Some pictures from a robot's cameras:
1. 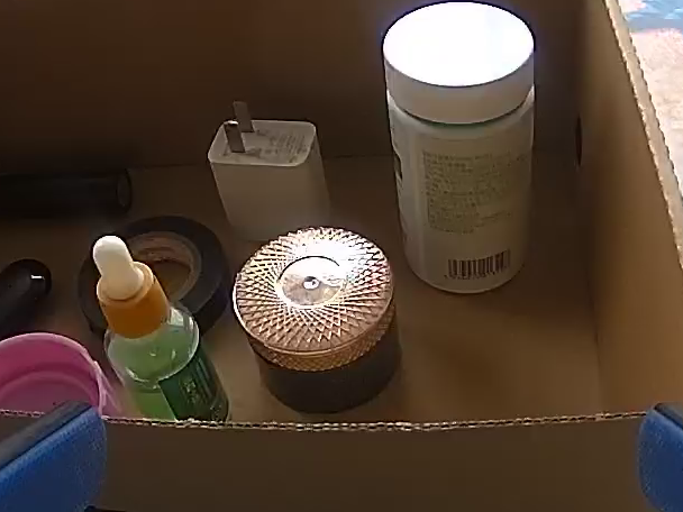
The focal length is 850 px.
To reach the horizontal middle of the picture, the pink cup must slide right.
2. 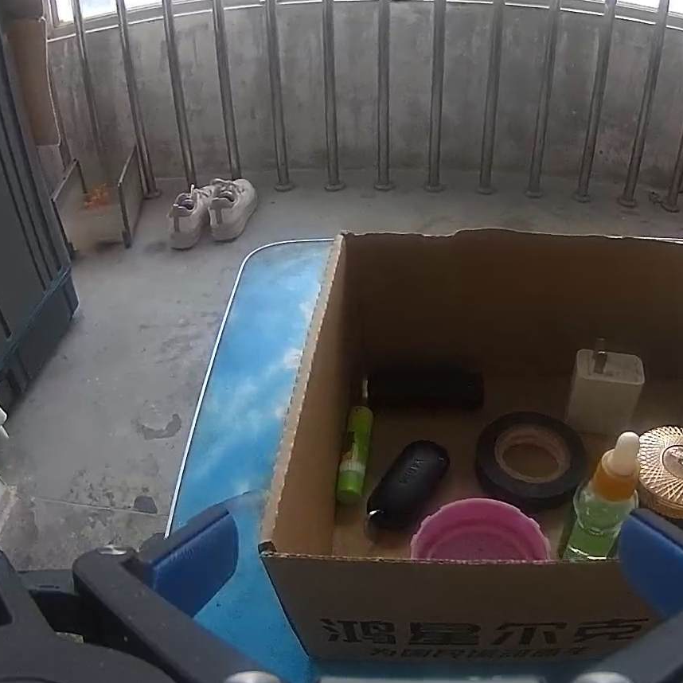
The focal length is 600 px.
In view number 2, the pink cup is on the right.
